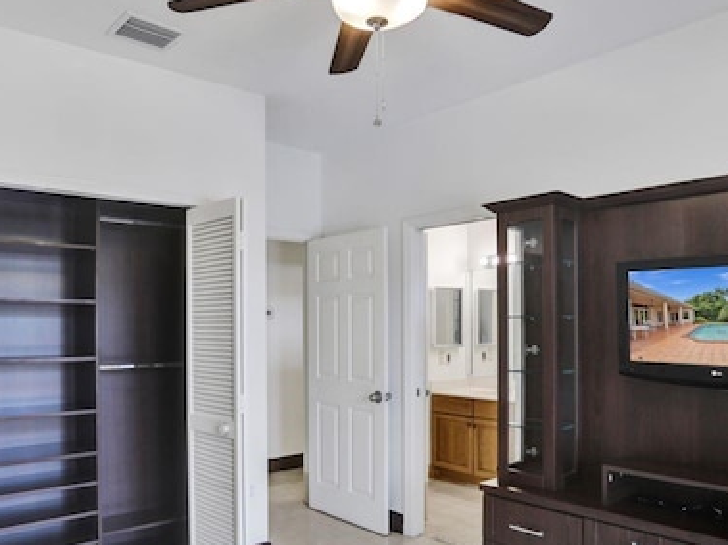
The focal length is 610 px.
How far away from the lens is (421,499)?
422cm

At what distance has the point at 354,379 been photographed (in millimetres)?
4427

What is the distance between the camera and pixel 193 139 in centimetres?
368

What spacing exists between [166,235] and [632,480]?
3.06 m

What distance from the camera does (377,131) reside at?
4.66m

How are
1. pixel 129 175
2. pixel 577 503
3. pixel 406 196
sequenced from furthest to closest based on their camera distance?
pixel 406 196
pixel 129 175
pixel 577 503

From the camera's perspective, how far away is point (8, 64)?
303 cm

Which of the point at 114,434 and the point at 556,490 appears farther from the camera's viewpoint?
the point at 114,434

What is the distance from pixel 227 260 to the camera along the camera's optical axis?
10.6 ft

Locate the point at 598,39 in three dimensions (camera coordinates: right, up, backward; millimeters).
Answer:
(1169, 1162, -3250)

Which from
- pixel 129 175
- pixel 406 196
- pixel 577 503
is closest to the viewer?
pixel 577 503

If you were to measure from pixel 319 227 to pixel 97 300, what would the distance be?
6.96ft

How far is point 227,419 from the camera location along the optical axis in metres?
3.20

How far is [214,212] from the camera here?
3363 mm

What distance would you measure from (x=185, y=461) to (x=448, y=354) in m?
3.09

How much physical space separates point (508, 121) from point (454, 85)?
0.39 m

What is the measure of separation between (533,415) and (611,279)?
2.71ft

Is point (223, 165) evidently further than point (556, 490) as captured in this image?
Yes

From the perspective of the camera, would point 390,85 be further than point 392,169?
No

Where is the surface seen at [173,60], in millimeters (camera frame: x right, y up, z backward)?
(-1065, 1175, -3438)

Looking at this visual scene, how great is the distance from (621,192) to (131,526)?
3.42 m

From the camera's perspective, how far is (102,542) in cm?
349

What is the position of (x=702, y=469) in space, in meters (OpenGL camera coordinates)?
(1.55, -0.91, -2.84)
